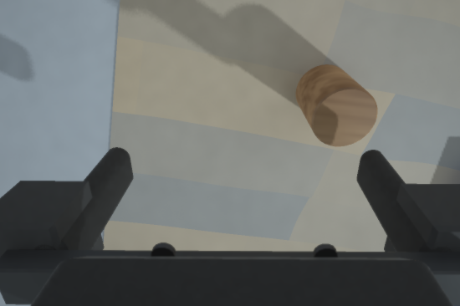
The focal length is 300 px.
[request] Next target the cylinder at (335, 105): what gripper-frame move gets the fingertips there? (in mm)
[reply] 34 mm right, 21 mm up and 8 mm forward from the fingertips.
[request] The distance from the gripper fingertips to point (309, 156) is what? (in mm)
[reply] Something like 55 mm.
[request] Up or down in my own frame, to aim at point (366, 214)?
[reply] Down, as the camera sees it.
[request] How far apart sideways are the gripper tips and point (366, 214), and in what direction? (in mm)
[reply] 72 mm right or so.
